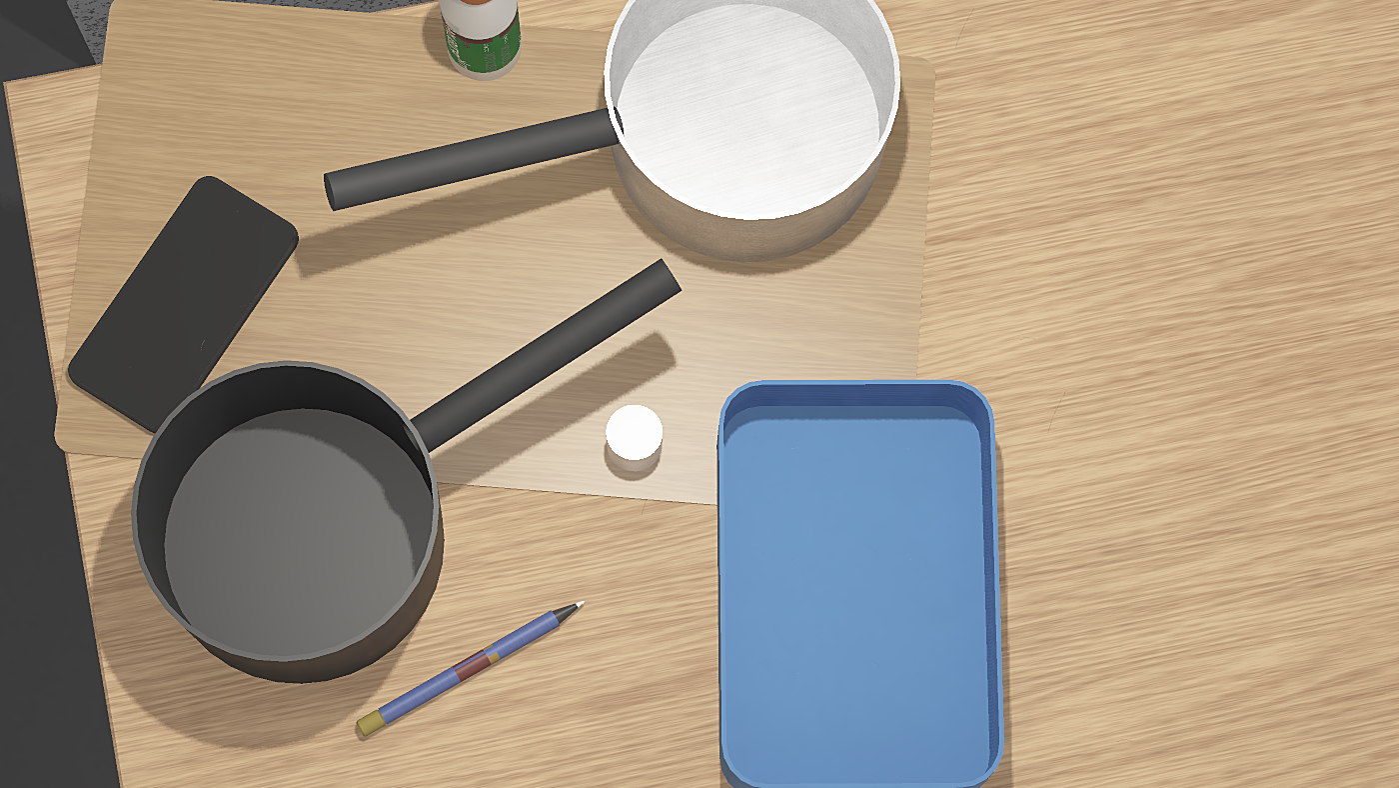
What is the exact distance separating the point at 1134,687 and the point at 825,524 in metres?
0.202

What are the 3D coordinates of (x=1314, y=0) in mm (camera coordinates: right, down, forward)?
(375, -240, 1981)

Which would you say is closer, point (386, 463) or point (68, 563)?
point (386, 463)

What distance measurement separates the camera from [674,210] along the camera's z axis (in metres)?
1.868

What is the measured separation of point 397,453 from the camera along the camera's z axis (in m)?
1.897

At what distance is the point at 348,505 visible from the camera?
6.196 ft

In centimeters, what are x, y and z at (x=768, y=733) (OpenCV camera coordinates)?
(4.0, 19.5, 186.2)

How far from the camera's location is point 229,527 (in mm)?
1884

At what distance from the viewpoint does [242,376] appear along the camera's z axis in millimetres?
1818

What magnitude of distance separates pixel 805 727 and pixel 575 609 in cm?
14.9

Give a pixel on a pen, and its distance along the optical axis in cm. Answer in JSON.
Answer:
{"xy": [465, 669], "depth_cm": 186.2}

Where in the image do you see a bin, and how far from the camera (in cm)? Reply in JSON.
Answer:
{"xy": [858, 585], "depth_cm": 188.4}

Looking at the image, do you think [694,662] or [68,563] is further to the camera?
[68,563]

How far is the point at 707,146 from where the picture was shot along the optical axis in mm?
1945

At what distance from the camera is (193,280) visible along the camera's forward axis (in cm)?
191.5

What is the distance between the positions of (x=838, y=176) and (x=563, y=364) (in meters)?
0.237

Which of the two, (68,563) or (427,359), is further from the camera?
(68,563)

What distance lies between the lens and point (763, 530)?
6.202 feet

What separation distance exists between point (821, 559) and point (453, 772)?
24.6 centimetres
